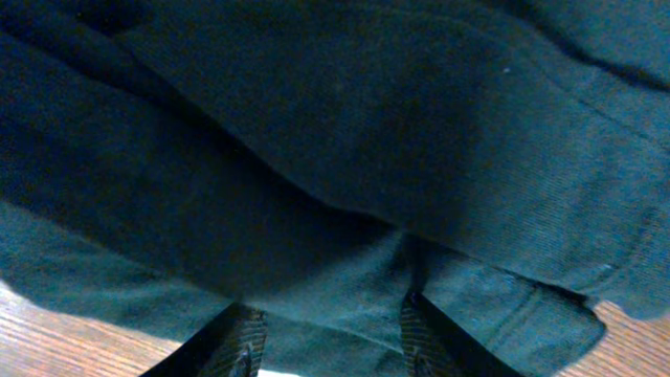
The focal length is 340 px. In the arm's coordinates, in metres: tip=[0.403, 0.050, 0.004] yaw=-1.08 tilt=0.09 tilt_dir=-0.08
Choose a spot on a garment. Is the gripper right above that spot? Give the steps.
Garment: pixel (266, 150)
Going straight down, the gripper lands at: (331, 312)
Gap right in the image ≈ -0.014 m
Gap up in the image ≈ 0.047 m
Image right, in the arm's axes = (cos(yaw), sin(yaw)) = (cos(-1.08), sin(-1.08)) = (0.471, -0.882)
Image up, in the arm's axes = (-sin(yaw), cos(yaw)) = (0.882, 0.471)
Move = gap right × image right + gap up × image up = -0.014 × (0.471, -0.882) + 0.047 × (0.882, 0.471) = (0.035, 0.034) m
New position = tip + move = (0.403, 0.050) + (0.035, 0.034) = (0.438, 0.084) m
Length of the move = √(0.035² + 0.034²) = 0.049 m
Lined up (within 0.02 m)? 0.049 ≥ 0.02, so no
